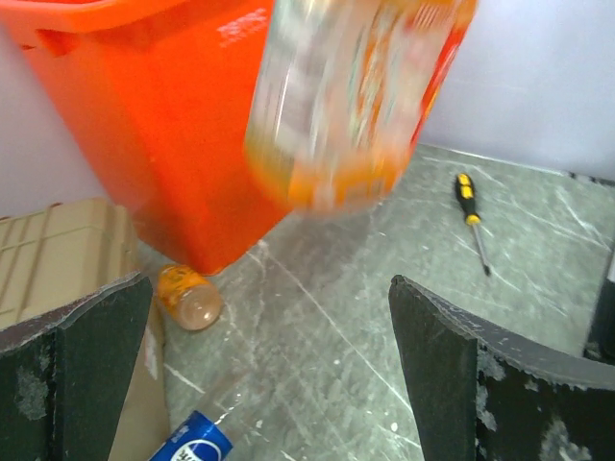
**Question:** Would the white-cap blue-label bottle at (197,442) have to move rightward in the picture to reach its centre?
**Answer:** yes

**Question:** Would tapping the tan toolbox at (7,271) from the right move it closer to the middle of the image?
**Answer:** no

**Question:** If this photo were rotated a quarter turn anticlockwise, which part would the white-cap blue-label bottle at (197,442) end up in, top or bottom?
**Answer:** bottom

